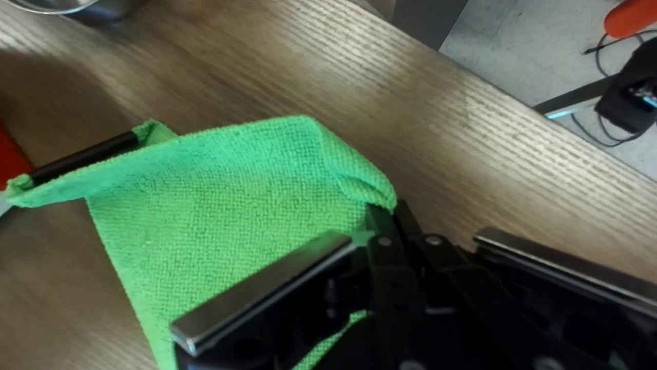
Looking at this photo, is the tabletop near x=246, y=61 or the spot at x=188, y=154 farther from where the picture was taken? The tabletop near x=246, y=61.
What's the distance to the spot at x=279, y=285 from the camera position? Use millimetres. Approx. 100 mm.
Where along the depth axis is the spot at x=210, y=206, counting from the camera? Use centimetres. Approx. 18.8 cm.
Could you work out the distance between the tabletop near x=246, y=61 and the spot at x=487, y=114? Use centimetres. Approx. 13.2 cm.
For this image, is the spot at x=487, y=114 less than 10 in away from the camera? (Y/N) Y.
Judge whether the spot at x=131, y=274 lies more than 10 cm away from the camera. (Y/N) Y.
